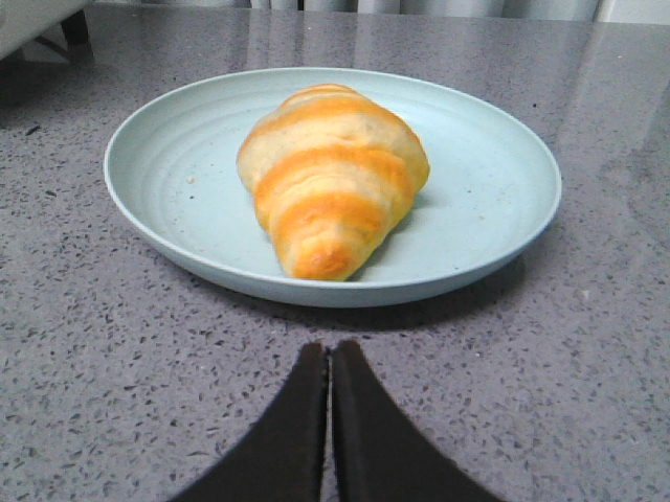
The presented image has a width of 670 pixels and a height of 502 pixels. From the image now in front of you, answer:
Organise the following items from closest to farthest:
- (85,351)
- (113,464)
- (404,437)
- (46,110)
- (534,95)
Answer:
(404,437) → (113,464) → (85,351) → (46,110) → (534,95)

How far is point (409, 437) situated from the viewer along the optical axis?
0.073 meters

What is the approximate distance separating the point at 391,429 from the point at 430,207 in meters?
0.180

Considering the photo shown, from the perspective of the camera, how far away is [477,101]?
11.53 inches

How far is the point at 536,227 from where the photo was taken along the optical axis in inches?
7.60

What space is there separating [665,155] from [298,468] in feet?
1.115

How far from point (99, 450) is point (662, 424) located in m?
0.167

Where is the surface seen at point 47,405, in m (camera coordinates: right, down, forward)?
(-0.083, 0.049, 0.153)

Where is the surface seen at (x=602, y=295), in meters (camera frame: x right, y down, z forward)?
(0.109, 0.023, 0.209)

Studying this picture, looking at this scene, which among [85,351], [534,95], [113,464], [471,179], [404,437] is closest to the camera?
[404,437]

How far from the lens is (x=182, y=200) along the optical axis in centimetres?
23.6

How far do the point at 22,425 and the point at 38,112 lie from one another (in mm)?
224

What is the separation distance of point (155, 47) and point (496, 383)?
377 mm

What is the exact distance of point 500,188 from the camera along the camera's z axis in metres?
0.256

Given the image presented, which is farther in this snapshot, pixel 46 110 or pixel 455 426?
pixel 46 110

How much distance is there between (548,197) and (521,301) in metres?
0.049

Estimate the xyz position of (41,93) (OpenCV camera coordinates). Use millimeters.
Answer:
(-185, -93, 331)

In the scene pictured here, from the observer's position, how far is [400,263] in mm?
212

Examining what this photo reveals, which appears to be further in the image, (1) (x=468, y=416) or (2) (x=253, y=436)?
(1) (x=468, y=416)

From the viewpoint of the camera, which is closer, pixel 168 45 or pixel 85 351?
pixel 85 351

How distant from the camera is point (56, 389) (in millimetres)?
157

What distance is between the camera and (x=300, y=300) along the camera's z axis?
17.2cm

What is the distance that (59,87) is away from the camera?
1.119ft
